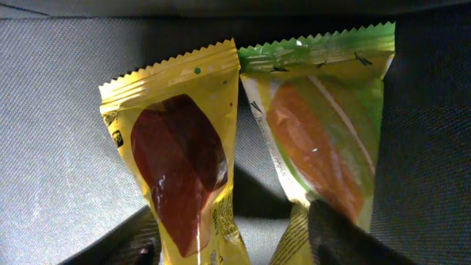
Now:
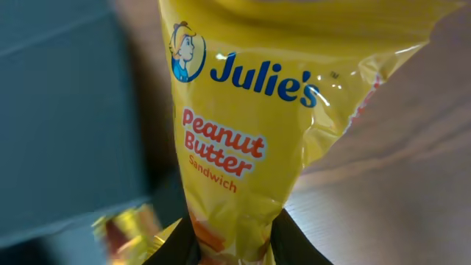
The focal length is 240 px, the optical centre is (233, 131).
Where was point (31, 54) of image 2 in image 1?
out of view
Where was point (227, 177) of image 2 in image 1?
moved
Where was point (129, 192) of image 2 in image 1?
out of view
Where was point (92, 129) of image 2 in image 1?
out of view
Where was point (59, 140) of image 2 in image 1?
out of view
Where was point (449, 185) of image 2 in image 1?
out of view
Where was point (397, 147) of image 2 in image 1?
out of view
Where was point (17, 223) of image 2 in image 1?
out of view
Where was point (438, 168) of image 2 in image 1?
out of view
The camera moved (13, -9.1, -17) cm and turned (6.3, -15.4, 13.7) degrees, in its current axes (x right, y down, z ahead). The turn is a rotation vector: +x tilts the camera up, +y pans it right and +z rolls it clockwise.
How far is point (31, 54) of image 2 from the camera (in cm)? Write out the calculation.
Match in image 1: out of view, so can't triangulate
Estimated depth: about 23.5 cm
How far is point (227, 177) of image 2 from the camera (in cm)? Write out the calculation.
Match in image 1: it moved, so can't triangulate
Estimated depth: about 7.1 cm
